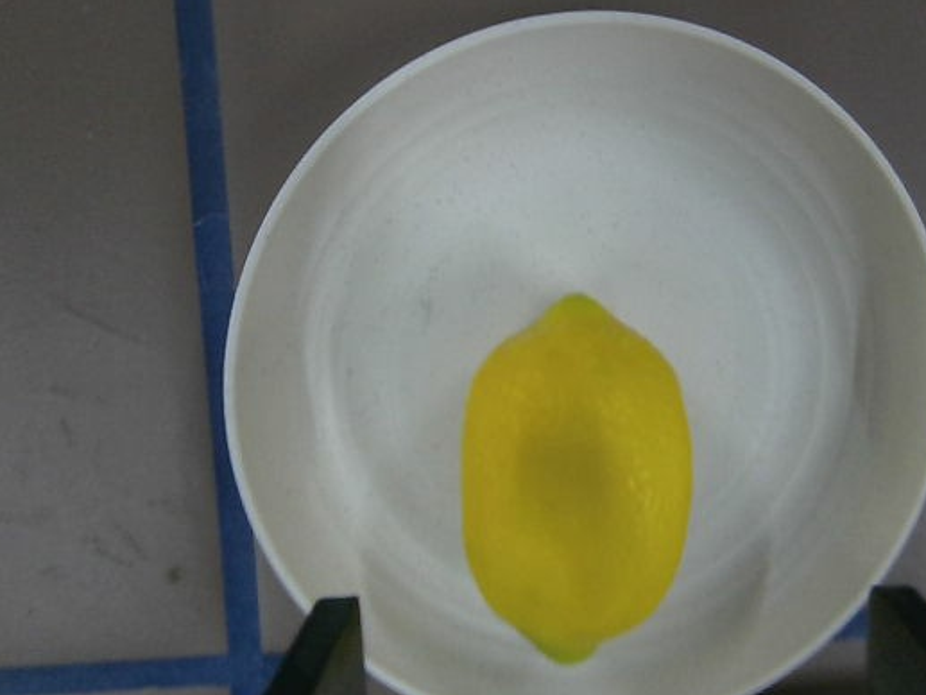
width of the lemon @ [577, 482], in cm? I'd estimate 5.6 centimeters.
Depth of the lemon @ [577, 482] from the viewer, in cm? The depth is 18.9 centimeters.
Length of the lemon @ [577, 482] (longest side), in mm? My estimate is 96 millimeters.
